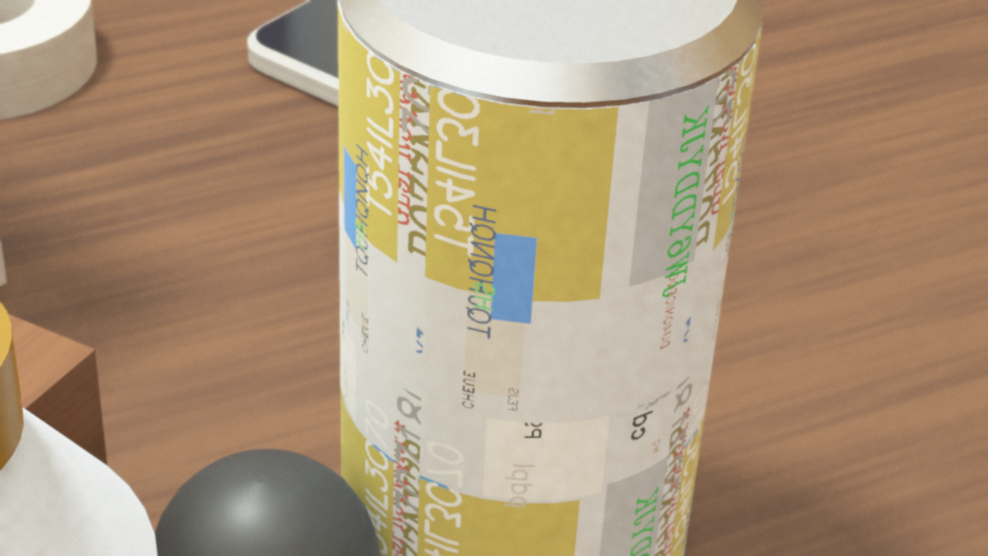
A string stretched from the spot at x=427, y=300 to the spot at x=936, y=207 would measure 20.9 cm.
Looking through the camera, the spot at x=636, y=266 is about 28.2 cm away.
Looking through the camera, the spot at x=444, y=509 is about 31.1 cm away.
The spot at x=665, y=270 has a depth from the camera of 28.6 cm.
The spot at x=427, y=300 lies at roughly 28.8 cm from the camera.
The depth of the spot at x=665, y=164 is 27.3 cm.
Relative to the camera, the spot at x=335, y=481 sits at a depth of 31.7 cm.
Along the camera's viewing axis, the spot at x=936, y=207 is 45.7 cm out.
